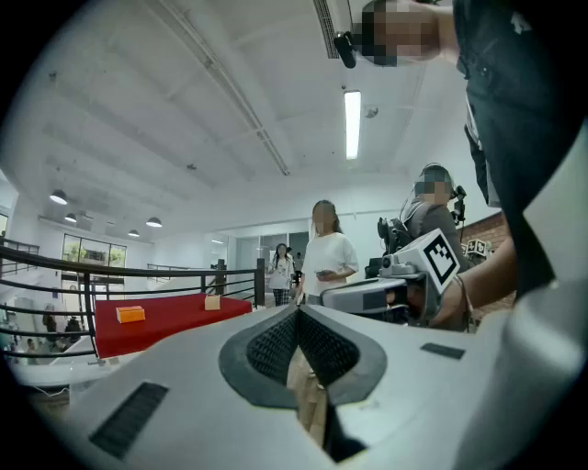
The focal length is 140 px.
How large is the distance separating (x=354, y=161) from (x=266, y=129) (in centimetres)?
204.2

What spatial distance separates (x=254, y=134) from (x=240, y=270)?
2701 millimetres

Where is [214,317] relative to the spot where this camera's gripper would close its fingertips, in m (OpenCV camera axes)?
(-0.615, 0.564, 0.729)

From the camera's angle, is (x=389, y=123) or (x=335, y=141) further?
(x=335, y=141)

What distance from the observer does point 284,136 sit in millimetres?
2428

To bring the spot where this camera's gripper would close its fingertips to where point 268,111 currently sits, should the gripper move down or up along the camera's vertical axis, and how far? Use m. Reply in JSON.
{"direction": "up", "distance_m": 2.137}

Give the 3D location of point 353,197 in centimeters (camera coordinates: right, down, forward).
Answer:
(127.4, -81.4, 294.3)

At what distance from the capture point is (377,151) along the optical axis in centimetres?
247.9

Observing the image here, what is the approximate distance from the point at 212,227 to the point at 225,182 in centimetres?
154.6

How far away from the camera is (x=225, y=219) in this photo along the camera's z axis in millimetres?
3959

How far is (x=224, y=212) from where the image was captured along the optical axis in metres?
4.019

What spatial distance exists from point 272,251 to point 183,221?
154.22 inches

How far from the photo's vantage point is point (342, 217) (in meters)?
2.953

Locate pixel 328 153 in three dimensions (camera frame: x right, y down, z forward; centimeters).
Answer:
(72.5, -184.3, 287.5)

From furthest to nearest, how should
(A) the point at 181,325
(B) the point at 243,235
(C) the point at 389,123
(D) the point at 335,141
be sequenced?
(B) the point at 243,235 → (D) the point at 335,141 → (C) the point at 389,123 → (A) the point at 181,325

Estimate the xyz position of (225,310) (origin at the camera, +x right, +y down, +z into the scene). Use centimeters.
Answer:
(-58.2, 63.1, 96.8)

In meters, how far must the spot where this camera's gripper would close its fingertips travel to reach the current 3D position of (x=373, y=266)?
2.812

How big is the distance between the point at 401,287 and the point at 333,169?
3.602 m

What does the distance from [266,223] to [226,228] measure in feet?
4.548

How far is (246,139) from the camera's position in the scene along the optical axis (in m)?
2.549

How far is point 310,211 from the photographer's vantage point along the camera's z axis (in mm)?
3186

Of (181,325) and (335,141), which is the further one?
(335,141)

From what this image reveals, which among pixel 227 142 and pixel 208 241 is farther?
pixel 208 241

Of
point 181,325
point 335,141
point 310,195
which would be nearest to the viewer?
point 181,325

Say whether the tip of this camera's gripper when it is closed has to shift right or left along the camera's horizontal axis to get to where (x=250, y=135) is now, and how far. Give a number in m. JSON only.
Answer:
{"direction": "left", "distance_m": 0.985}

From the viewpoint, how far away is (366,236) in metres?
2.725

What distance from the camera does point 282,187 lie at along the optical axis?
3543mm
